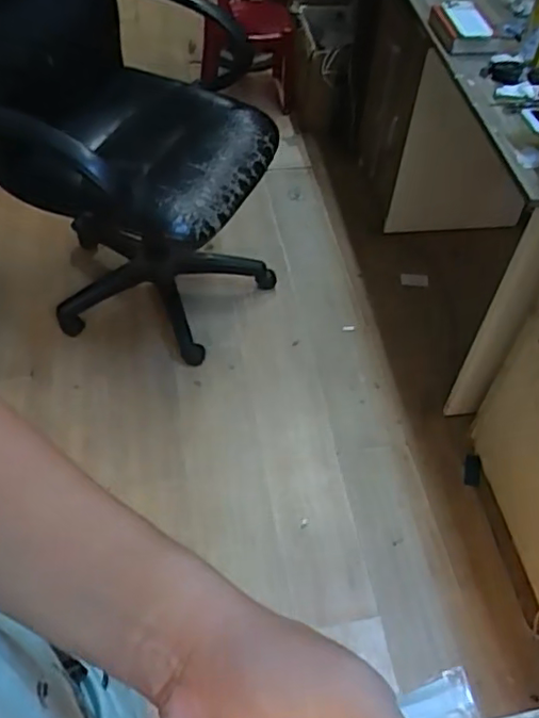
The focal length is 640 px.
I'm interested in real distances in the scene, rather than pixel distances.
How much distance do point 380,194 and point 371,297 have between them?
36.7 centimetres

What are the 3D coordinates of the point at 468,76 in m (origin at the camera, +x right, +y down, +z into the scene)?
(0.404, -0.574, 1.284)

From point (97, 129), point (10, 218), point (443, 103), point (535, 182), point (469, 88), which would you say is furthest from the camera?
point (10, 218)

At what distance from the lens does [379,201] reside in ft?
6.582

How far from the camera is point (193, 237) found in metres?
1.374

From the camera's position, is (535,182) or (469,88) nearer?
(535,182)

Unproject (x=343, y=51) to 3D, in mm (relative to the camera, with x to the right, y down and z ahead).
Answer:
(237, -981, 2032)

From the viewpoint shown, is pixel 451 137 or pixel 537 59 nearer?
pixel 537 59

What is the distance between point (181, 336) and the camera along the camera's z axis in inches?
69.59

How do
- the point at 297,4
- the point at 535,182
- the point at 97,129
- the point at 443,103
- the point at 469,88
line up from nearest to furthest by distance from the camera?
the point at 535,182 < the point at 469,88 < the point at 97,129 < the point at 443,103 < the point at 297,4

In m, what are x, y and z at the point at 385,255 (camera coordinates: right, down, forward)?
(0.355, -0.318, 1.954)

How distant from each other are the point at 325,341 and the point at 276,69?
1.148 meters

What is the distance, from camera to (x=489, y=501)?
4.992ft

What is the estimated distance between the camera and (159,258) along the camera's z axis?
5.902 ft

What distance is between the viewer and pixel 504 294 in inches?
54.18

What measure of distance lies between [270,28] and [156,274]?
95.7 centimetres

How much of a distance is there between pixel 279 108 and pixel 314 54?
0.250 metres

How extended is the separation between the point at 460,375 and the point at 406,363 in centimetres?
17.1

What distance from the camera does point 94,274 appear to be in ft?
5.922

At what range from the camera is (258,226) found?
1.922 meters

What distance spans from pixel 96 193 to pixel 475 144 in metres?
1.104

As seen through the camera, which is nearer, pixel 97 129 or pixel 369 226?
pixel 97 129

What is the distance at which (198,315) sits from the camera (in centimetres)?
180.3
